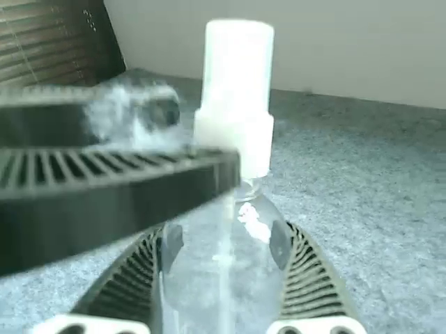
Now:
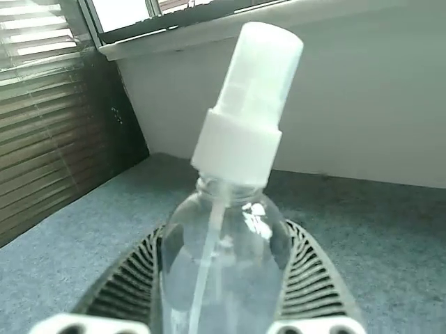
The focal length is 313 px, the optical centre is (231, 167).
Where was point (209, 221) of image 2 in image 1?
moved
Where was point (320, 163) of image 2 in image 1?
[306, 79]
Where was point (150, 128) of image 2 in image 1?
[127, 39]
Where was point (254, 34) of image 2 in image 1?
moved
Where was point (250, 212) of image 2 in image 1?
moved
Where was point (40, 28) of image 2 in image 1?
out of view
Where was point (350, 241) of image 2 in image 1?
[327, 148]
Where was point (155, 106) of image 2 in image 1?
[133, 11]
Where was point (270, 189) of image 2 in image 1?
hidden
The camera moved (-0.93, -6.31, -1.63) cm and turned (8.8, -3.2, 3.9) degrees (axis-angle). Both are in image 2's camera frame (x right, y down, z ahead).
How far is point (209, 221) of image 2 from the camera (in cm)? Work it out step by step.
In image 1: it moved, so can't triangulate
Depth ≈ 9.9 cm
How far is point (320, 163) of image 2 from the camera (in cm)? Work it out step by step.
In image 1: (306, 79)
Lens distortion: small
Corrected for the turn = (306, 79) rotated by (-8.8, 3.2, -3.9) degrees = (318, 123)
Disparity in y = 123 - 163 = -40 px
Pixels from centre = 123 - 167 = -44 px
Depth = (focal length * move down - pixels from centre * move ahead) / disparity = (313 * (-6.31) - (-44) * (-1.63)) / (-40) = (-1975.03 - 71.72) / (-40) = -2046.75 / (-40) = 51.2 cm
